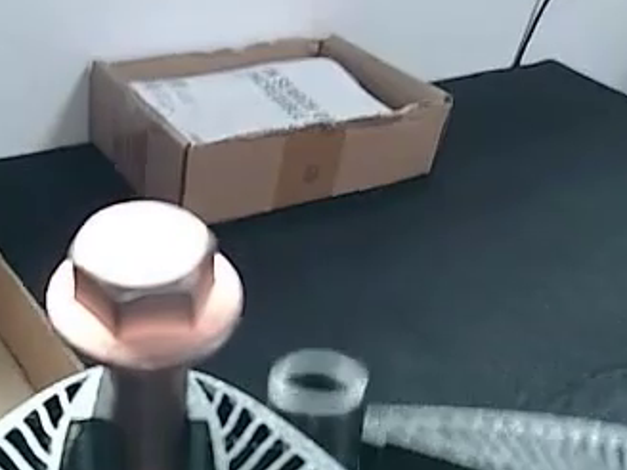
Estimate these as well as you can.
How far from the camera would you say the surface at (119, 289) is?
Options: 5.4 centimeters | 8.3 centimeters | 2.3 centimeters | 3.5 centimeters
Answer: 8.3 centimeters
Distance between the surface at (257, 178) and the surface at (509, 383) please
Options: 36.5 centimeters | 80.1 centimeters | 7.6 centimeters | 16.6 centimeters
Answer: 16.6 centimeters
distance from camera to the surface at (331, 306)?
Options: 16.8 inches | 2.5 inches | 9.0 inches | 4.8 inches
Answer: 16.8 inches
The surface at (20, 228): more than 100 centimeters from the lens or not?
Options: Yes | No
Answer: No
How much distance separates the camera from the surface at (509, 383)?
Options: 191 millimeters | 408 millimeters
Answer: 408 millimeters
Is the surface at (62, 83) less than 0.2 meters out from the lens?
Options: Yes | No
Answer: No
